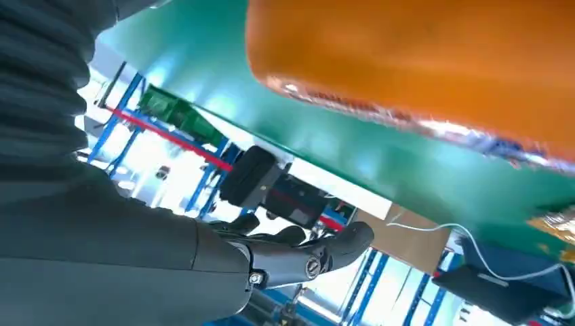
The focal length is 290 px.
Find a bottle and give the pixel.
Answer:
(420,68)

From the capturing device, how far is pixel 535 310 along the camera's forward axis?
45.8 cm

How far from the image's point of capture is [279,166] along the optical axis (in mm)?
1021
